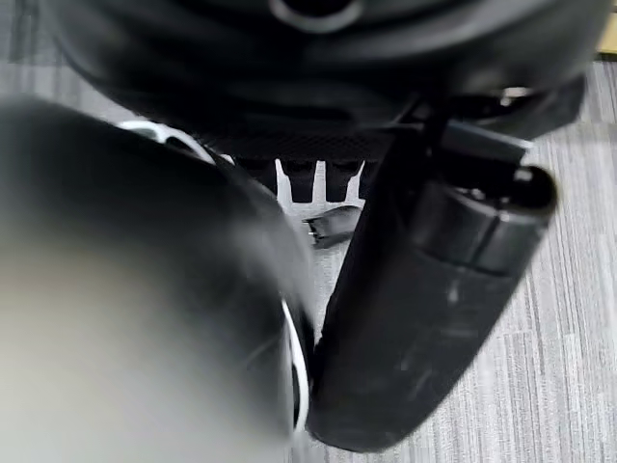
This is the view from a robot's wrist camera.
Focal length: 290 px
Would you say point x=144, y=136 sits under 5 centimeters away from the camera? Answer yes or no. no
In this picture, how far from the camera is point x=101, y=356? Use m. 0.064 meters
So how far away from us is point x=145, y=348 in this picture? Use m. 0.069 meters
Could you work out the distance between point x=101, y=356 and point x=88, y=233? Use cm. 2.8 centimeters
